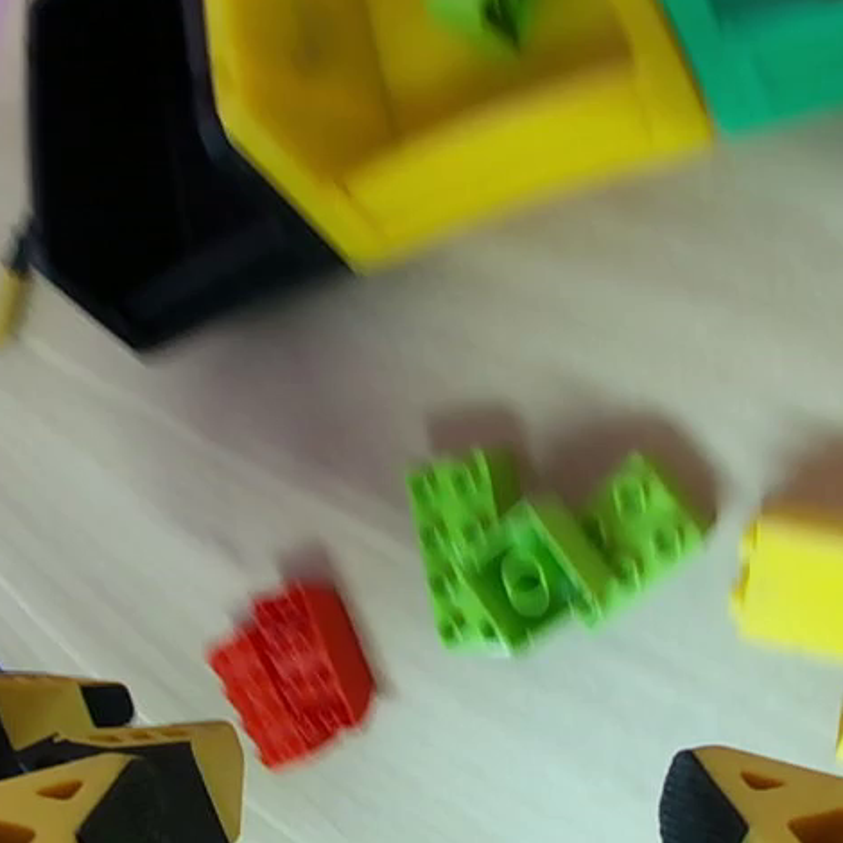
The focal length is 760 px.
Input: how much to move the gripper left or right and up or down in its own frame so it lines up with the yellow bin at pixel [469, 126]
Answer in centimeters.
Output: Right by 1.6 centimeters, up by 6.8 centimeters
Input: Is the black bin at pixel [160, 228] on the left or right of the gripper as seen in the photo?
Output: Left
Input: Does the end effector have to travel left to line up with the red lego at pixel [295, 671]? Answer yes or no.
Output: Yes
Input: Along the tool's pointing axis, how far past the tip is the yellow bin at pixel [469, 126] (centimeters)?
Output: ~15.1 centimeters
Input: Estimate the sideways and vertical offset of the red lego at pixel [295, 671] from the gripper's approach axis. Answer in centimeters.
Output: Left by 4.5 centimeters, down by 13.6 centimeters
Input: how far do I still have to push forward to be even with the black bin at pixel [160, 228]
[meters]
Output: ~0.264 meters
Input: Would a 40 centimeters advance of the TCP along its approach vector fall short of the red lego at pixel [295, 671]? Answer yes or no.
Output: No
